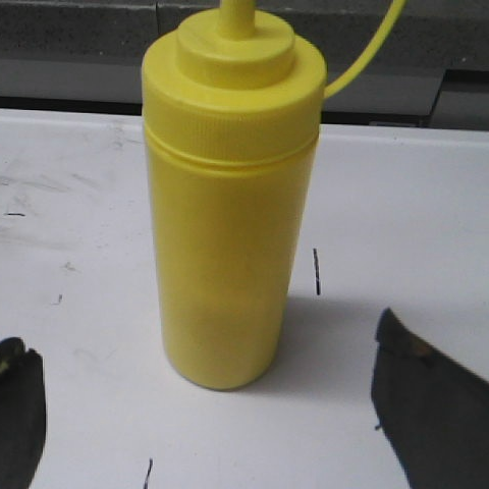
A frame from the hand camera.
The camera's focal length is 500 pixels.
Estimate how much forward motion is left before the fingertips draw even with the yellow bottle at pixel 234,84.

5.8 centimeters

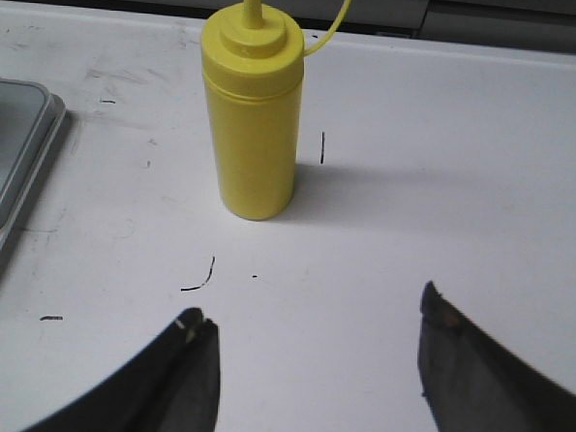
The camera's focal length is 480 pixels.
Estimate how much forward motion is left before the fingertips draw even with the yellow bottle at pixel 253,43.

18.1 centimeters

